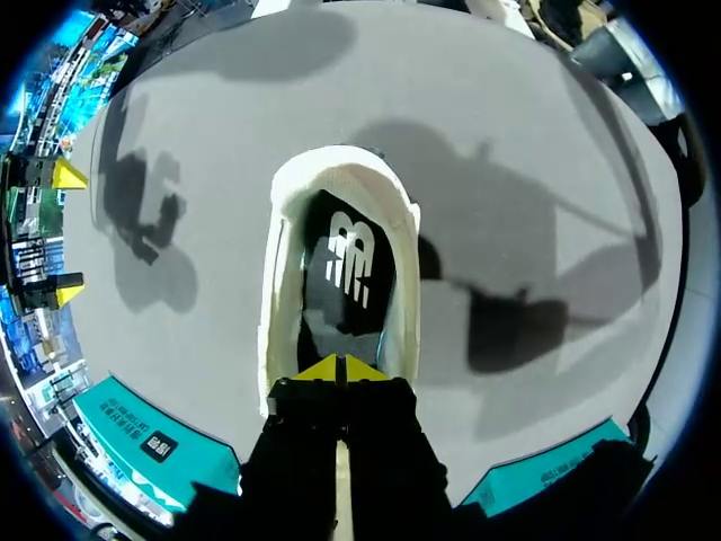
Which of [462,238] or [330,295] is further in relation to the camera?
[462,238]

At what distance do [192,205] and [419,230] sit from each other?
223 millimetres

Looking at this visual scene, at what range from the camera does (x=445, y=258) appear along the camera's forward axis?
0.185 metres

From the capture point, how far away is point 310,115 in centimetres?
17.7

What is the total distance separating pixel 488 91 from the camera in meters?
0.153

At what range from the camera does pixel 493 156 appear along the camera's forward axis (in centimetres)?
16.6

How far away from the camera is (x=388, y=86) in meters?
0.165

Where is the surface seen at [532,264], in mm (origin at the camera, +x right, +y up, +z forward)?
(168, 5, 176)

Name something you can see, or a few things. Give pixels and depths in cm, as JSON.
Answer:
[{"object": "dark insole", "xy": [350, 254], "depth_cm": 15.1}]

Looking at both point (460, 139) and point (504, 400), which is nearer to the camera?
point (460, 139)

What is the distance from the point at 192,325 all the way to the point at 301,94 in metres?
0.267

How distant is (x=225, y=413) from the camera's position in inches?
9.41

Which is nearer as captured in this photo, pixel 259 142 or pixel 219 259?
pixel 259 142

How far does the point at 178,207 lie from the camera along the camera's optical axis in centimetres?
20.2

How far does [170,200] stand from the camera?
7.94 inches

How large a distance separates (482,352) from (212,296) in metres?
0.272

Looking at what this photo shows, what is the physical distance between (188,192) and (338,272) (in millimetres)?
188

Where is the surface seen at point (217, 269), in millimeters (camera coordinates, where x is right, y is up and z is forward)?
(-131, 0, 207)
